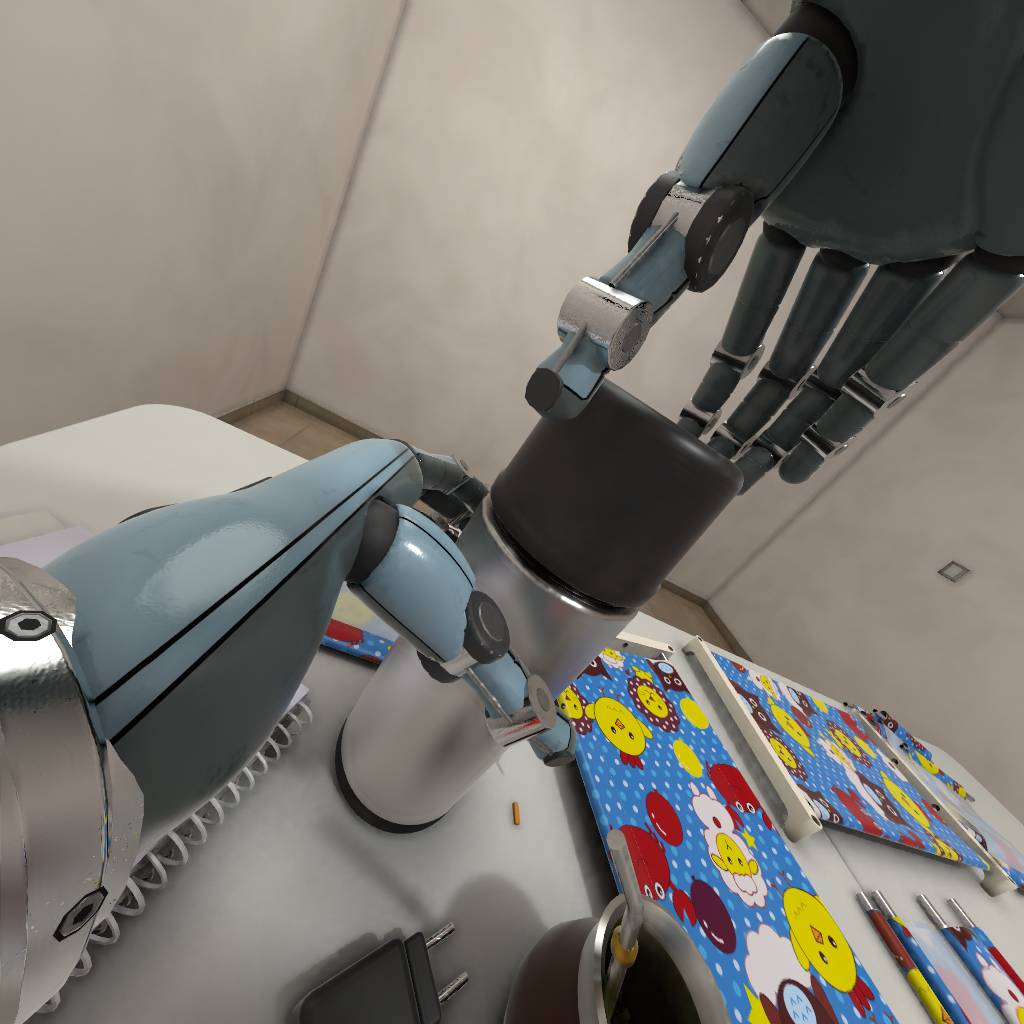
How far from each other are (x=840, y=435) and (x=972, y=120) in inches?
3.68

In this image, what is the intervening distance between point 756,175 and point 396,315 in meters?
2.239

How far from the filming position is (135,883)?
0.509 feet

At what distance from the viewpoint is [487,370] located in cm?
216.3

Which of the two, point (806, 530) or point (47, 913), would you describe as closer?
point (47, 913)

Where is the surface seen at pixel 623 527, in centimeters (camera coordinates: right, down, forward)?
(4.1, 0.6, 13.8)

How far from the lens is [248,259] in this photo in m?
1.315

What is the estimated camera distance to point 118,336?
3.181ft

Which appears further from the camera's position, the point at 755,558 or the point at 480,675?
the point at 755,558

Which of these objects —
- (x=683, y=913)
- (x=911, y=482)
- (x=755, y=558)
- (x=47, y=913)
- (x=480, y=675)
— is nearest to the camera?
(x=47, y=913)

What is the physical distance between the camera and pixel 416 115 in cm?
164.2

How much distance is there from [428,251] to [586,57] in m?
0.997

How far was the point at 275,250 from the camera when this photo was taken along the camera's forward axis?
1441 millimetres

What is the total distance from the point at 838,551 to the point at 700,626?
39.07 inches

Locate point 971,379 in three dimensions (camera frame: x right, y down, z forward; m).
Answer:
(2.681, -0.773, 2.207)

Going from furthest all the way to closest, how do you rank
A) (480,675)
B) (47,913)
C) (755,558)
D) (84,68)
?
1. (755,558)
2. (84,68)
3. (480,675)
4. (47,913)

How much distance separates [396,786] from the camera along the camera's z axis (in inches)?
8.22

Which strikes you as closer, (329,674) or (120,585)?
(120,585)

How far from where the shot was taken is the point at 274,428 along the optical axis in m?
1.895

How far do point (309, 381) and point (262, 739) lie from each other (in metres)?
2.468

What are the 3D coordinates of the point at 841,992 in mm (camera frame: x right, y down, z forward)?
(238, 348, 274)

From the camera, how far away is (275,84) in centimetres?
106.9

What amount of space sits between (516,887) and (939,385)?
3.520m
